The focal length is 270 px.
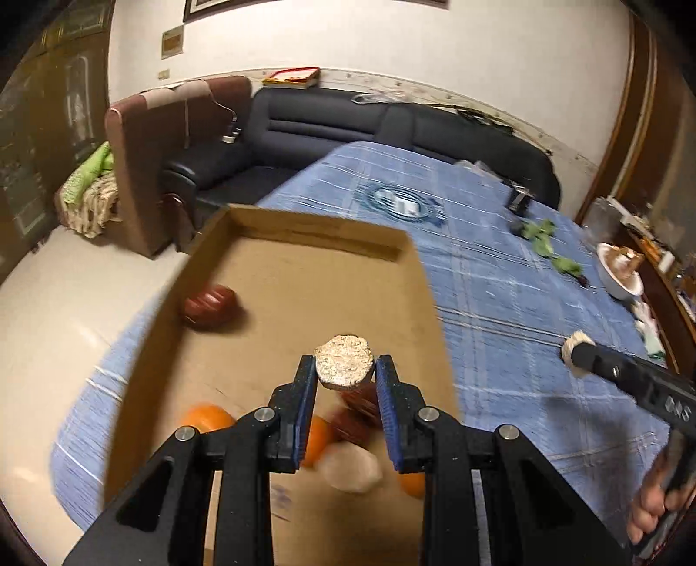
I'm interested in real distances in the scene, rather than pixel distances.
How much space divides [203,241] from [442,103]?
155.3cm

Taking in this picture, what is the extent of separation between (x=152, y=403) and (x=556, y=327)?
0.43 metres

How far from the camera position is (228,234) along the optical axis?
26.2 cm

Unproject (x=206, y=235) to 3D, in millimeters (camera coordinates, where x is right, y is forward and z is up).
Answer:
(-131, 223, 54)

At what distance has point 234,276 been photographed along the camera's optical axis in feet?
0.78

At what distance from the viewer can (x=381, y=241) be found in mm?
285

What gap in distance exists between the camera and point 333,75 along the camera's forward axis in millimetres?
1215

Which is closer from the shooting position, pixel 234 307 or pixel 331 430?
pixel 331 430

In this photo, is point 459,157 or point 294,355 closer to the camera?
point 294,355

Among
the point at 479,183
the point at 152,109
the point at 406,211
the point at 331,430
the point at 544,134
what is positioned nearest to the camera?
the point at 331,430

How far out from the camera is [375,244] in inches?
11.30

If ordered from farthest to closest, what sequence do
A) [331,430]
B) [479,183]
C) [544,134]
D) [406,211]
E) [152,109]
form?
[544,134], [152,109], [479,183], [406,211], [331,430]

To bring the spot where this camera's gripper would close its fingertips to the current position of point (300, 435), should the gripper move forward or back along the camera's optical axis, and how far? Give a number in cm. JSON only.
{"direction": "back", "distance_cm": 5.9}

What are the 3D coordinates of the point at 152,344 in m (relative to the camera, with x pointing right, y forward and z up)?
(-0.134, 0.146, -0.035)

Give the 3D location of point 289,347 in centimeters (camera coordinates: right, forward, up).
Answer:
(-4.4, 19.9, -4.1)

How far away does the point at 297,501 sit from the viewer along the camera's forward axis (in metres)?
0.12

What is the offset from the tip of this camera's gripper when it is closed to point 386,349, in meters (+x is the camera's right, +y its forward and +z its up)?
(0.033, 0.085, -0.012)

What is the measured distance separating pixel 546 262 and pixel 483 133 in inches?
42.81

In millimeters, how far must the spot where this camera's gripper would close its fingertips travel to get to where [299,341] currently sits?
82

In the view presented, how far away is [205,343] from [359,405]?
12.4cm

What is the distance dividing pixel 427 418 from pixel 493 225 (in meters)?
0.46

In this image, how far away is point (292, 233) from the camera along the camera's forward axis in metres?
0.28

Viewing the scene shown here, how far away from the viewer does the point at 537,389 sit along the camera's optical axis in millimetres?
207

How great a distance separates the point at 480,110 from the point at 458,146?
0.37 meters

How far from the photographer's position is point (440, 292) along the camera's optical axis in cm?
28.2

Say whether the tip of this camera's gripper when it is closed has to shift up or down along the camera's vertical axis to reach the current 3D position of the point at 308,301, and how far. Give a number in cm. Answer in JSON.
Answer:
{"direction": "up", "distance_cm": 2.7}
